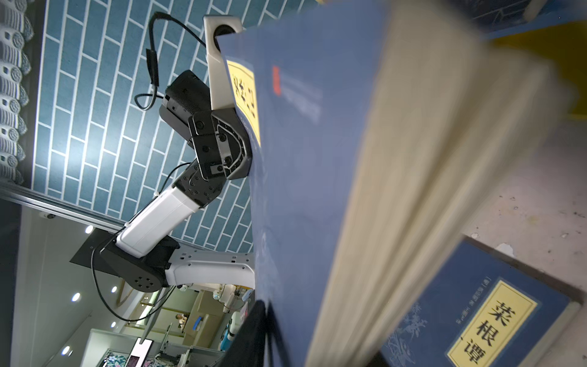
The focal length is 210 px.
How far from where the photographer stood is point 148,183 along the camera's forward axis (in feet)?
2.18

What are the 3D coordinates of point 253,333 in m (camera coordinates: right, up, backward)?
(-0.016, -0.046, -0.072)

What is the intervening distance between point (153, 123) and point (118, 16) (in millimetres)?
238

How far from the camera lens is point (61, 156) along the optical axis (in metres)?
0.60

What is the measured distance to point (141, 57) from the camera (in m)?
0.54

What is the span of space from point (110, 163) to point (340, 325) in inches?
32.33

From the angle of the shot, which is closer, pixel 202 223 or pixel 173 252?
pixel 173 252

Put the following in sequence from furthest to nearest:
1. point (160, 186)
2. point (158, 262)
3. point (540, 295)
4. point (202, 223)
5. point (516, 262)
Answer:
point (202, 223)
point (160, 186)
point (158, 262)
point (516, 262)
point (540, 295)

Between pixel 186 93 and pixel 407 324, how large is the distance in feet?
1.28

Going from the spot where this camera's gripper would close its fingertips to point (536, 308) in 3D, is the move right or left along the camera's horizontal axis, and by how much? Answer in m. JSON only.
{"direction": "right", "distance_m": 0.203}

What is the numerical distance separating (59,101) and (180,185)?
1.867ft

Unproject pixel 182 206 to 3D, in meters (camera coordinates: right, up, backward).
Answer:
(-0.179, -0.022, -0.320)

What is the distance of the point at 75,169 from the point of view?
62.0cm

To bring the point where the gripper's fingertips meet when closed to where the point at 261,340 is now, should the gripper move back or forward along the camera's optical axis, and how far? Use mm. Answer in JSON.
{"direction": "back", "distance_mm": 18}

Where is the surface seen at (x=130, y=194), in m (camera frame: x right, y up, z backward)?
(-0.543, -0.006, -0.668)

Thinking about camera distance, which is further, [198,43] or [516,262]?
[198,43]

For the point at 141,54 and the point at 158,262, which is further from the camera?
the point at 141,54

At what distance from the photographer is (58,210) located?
63.2 cm

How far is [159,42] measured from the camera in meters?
0.54

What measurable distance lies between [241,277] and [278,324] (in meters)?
0.38

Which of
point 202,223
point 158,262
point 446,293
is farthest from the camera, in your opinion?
point 202,223

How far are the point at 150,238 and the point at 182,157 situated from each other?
14.50 inches

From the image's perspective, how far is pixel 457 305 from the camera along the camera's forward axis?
0.742 ft

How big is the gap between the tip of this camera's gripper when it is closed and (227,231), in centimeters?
72.1

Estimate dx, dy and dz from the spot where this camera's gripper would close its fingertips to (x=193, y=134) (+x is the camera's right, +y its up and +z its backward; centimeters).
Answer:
(-11.6, 11.0, -13.6)

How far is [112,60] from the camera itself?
53.6 cm

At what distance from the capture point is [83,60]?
52.8cm
